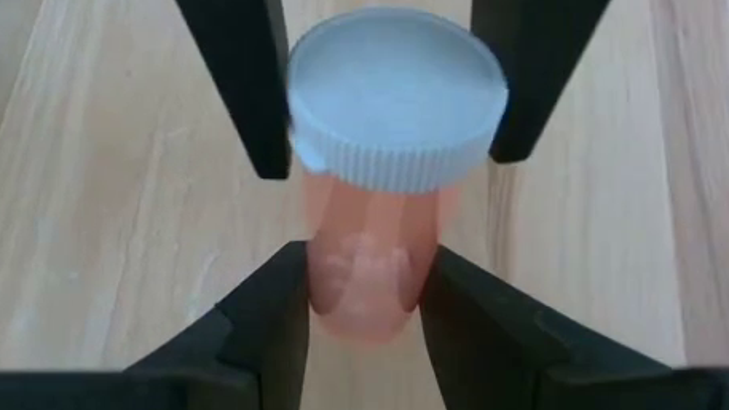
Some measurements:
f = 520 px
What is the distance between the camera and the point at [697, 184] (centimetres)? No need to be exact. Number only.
14
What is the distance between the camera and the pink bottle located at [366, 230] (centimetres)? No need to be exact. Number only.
7
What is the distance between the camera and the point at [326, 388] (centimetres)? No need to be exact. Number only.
13
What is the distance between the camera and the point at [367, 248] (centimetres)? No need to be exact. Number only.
7
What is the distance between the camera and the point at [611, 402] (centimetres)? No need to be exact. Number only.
5
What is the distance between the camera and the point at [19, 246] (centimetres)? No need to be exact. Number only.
13
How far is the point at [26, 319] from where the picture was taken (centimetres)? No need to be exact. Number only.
12
